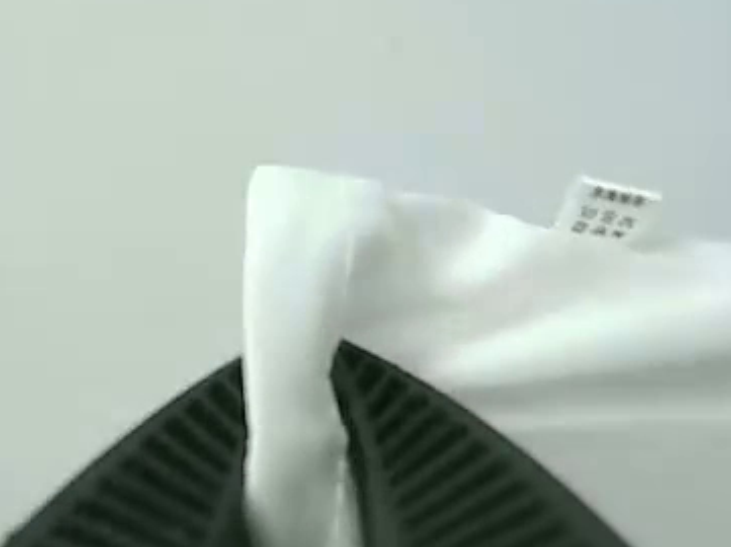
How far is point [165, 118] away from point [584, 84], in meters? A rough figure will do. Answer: 0.23 m
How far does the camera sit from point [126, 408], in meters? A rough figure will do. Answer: 0.56 m
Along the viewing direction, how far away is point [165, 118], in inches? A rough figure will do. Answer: 20 in
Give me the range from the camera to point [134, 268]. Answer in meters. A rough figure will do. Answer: 0.53 m
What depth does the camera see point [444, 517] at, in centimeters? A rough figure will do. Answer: 10 cm
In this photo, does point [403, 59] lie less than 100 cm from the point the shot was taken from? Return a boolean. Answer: true
